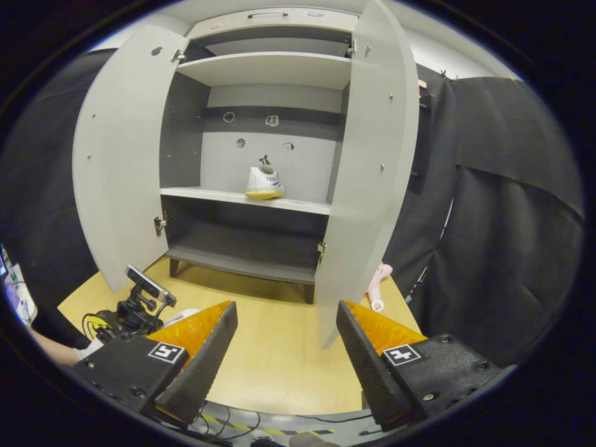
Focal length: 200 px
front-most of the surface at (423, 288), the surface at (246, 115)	The surface at (246, 115)
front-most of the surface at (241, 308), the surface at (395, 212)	The surface at (395, 212)
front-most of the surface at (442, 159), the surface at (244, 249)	The surface at (244, 249)
